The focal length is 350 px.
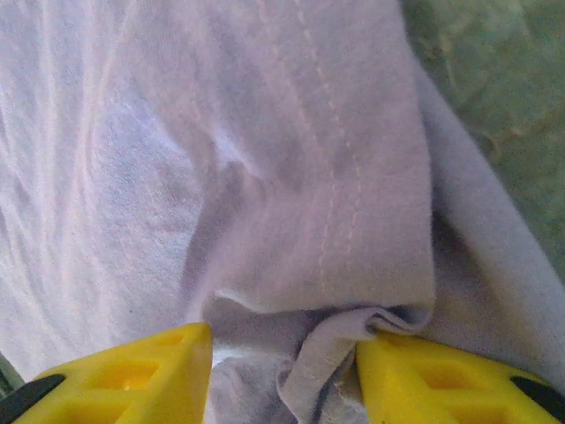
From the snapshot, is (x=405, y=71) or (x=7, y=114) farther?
(x=7, y=114)

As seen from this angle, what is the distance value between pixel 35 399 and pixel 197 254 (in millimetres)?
59

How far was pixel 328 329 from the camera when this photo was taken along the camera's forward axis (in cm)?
8.1

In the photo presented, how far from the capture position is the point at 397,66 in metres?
0.064

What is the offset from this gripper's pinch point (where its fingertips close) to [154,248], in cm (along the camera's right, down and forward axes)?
(-4.7, -2.1, 3.0)

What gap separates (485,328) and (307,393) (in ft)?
0.153

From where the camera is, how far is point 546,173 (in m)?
0.061

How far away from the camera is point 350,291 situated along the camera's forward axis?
0.247 ft

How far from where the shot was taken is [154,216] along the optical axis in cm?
11.7

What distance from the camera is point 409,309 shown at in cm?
7.5

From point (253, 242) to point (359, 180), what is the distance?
33 mm

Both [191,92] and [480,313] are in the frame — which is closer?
[480,313]

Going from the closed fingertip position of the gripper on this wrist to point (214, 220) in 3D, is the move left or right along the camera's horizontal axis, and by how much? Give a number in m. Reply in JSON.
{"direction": "left", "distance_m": 0.022}

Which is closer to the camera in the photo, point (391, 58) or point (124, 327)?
point (391, 58)

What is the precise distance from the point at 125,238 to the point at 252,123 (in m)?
0.076

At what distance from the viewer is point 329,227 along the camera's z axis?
77mm

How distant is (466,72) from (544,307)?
0.046m

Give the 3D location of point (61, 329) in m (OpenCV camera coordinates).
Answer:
(-0.134, 0.071, 0.203)

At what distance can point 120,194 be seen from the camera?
123mm

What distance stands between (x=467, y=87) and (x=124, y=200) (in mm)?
111

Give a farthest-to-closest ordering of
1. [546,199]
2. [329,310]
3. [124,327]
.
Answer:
[124,327]
[329,310]
[546,199]

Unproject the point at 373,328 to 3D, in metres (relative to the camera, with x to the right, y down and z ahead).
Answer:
(0.020, 0.027, 0.078)

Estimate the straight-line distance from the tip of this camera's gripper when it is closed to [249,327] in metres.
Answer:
0.011

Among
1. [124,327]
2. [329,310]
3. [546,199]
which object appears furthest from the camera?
[124,327]

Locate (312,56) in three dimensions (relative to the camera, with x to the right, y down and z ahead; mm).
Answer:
(5, -31, 70)

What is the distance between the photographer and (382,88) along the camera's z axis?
0.216 ft

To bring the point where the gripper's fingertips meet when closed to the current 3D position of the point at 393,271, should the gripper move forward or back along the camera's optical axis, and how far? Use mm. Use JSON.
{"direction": "back", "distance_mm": 23}
